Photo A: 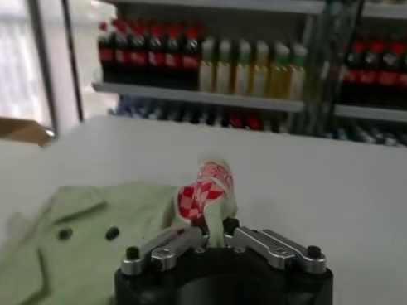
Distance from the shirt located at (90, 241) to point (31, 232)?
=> Approximately 0.076 metres
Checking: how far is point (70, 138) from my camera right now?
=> Approximately 0.542 metres
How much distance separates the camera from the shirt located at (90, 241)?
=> Approximately 0.309 metres
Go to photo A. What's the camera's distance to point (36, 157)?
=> Approximately 0.466 metres
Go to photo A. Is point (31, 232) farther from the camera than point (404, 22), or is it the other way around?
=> Point (404, 22)
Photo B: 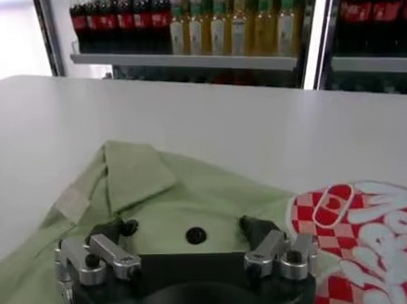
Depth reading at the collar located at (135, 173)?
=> Approximately 0.299 metres
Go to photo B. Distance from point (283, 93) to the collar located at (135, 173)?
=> Approximately 0.309 metres
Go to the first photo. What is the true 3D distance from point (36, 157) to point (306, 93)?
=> Approximately 0.956 metres
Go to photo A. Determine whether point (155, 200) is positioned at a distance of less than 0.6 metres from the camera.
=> Yes
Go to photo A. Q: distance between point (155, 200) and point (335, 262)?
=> Approximately 0.231 metres
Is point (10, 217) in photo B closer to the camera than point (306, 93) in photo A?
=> Yes
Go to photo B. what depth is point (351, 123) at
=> Approximately 0.411 metres
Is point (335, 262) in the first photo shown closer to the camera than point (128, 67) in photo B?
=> Yes
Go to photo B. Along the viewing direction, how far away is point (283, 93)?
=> Approximately 0.509 metres
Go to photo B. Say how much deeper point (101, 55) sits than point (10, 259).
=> Approximately 0.982 metres
